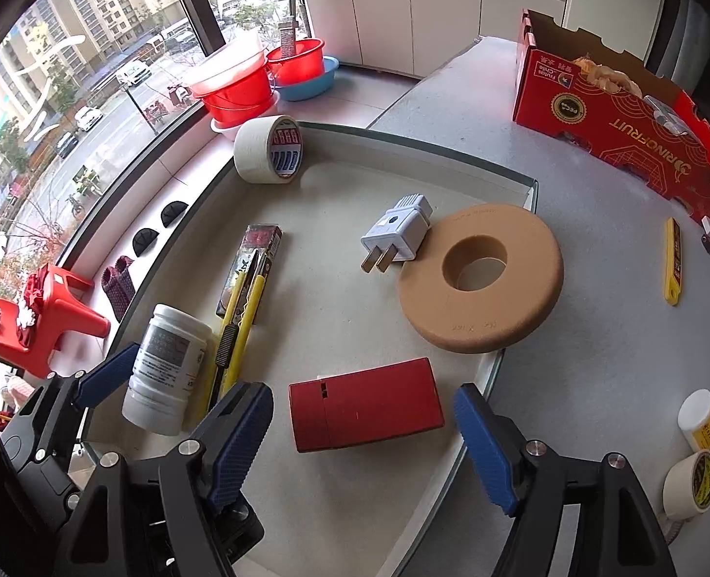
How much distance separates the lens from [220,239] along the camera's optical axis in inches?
8.02

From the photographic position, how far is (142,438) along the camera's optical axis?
14.9 cm

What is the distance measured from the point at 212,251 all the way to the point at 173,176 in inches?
50.99

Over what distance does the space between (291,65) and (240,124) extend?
1.159 feet

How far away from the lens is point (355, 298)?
0.556ft

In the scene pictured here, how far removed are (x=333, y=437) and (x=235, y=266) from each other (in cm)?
12.1

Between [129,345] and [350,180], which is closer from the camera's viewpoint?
[129,345]

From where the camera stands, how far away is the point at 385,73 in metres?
1.22

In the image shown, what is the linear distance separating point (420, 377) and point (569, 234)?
16.3 centimetres

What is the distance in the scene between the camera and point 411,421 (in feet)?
0.34

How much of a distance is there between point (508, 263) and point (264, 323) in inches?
5.28

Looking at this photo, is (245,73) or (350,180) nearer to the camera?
(350,180)

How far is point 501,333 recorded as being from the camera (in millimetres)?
107

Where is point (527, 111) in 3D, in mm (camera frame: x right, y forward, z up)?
(157, 211, 168)

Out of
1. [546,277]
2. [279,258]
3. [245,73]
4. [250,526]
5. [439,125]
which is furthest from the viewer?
[245,73]

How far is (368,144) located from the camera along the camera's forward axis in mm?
194

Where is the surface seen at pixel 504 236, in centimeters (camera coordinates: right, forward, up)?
(7.0, 12.9, 2.5)

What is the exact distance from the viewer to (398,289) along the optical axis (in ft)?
0.50

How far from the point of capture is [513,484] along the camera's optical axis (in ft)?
0.18

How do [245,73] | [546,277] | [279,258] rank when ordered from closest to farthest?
[546,277] → [279,258] → [245,73]

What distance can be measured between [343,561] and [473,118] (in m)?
0.35

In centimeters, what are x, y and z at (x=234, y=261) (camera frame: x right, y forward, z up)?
(-7.7, 18.0, 1.8)

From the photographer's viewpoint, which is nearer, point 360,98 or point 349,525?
point 349,525
